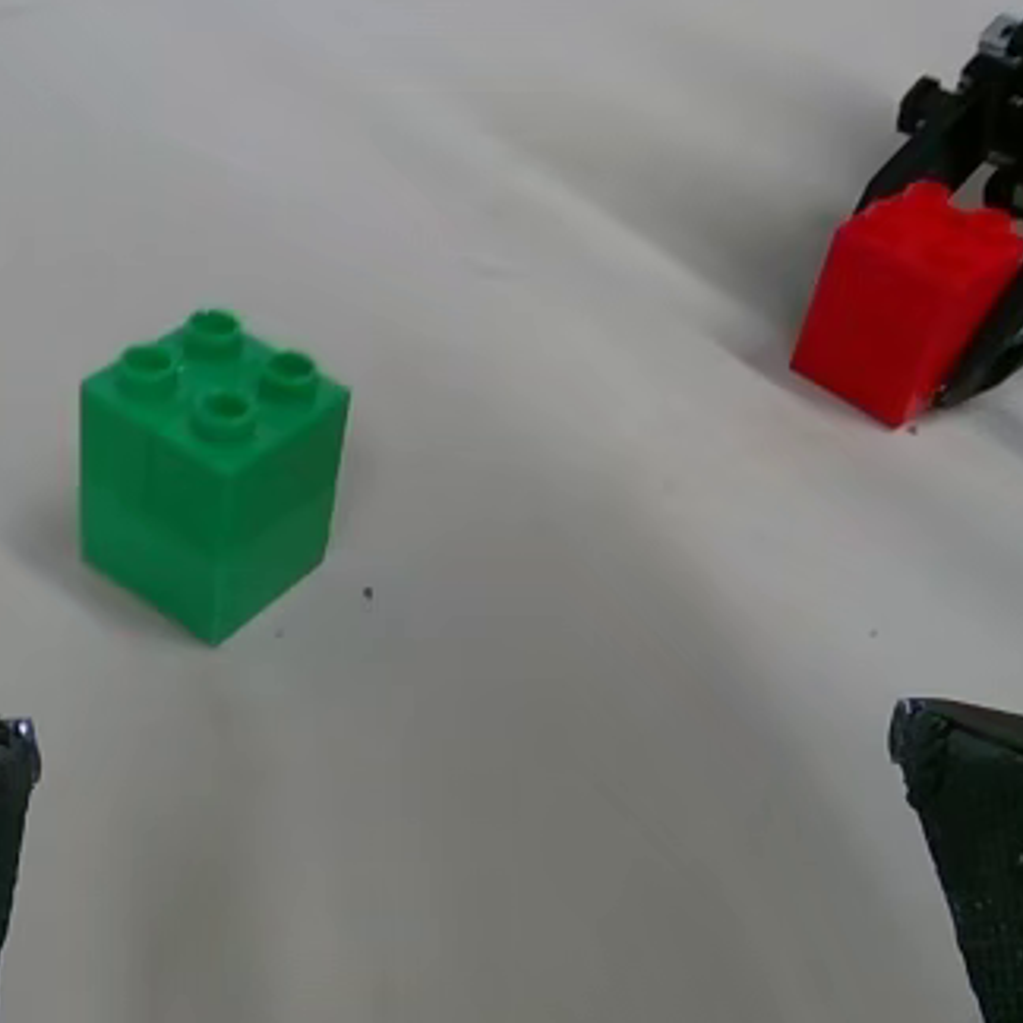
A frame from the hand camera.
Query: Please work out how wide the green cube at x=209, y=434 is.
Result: approximately 4.9 centimetres
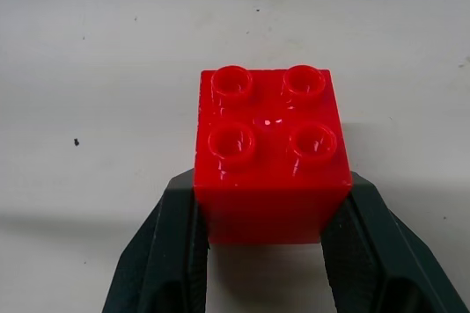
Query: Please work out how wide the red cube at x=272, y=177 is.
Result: approximately 3.1 centimetres
